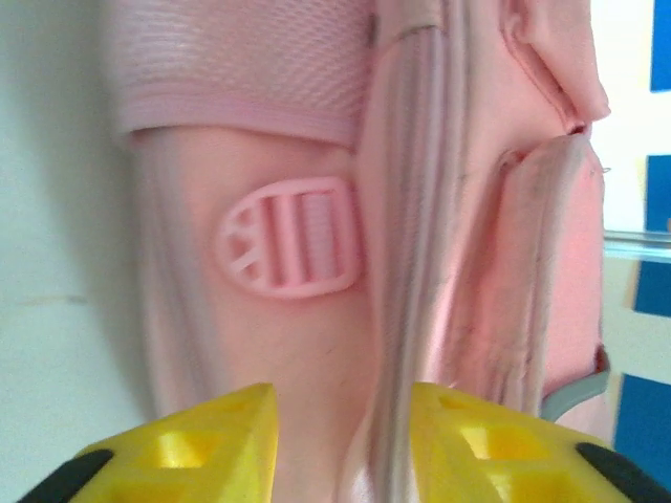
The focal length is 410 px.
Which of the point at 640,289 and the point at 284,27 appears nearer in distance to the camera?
the point at 284,27

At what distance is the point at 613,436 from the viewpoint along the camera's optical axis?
678mm

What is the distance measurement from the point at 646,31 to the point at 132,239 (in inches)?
18.23

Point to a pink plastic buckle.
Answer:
(294, 239)

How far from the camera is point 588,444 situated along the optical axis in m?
0.063

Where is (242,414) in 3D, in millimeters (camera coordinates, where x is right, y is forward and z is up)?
(-17, 76, -30)

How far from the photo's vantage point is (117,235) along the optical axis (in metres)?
0.148

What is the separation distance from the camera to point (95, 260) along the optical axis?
14.3 cm

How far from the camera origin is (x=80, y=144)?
0.446 feet

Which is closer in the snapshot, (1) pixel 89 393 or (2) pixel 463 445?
(2) pixel 463 445

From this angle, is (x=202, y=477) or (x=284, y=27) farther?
(x=284, y=27)

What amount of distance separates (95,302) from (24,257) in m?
0.027

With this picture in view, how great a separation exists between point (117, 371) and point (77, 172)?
0.074 meters

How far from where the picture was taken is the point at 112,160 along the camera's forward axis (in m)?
0.145

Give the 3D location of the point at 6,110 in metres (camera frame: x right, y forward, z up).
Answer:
(-0.097, 0.120, 0.041)

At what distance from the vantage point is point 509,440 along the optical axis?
71 mm

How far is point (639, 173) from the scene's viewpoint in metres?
0.569

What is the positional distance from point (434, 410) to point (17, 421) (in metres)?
0.134
